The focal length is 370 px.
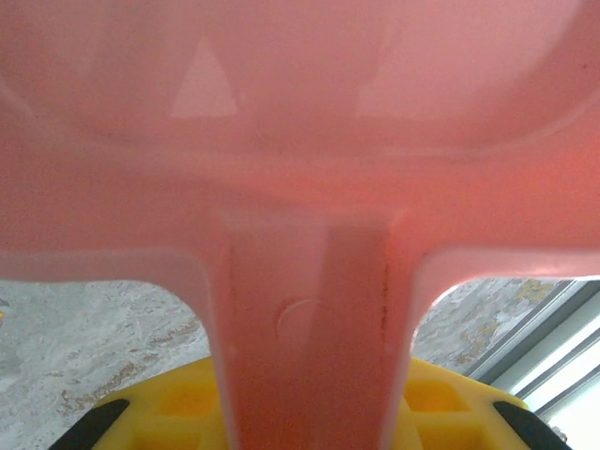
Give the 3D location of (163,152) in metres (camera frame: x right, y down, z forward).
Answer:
(-0.026, -0.013, 0.066)

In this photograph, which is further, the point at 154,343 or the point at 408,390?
the point at 154,343

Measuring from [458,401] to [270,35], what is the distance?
73 millimetres

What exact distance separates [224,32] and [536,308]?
0.691 feet

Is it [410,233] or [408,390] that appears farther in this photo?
[408,390]

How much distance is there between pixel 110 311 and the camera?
18.0cm

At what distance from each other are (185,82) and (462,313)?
0.602 feet

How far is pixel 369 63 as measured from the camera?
0.218ft

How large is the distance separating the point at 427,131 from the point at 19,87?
7.4cm

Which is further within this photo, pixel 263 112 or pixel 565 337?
pixel 565 337

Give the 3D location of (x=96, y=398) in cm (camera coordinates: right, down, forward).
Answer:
(-12.5, 10.4, 21.9)

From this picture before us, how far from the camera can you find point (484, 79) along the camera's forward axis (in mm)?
67

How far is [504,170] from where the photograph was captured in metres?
0.061

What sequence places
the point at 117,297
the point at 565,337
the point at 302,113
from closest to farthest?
the point at 302,113, the point at 117,297, the point at 565,337

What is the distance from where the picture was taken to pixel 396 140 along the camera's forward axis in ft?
0.220

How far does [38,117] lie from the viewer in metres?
0.065

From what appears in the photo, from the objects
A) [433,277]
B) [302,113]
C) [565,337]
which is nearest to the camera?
[433,277]

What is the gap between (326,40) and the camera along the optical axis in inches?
2.58

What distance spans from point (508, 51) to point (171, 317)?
17.7 centimetres

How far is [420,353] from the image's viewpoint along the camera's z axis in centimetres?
21.4

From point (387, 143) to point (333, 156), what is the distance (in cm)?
1.0

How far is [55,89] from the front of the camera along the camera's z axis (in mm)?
67

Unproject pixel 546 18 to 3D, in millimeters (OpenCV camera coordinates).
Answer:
(43, -37, 65)
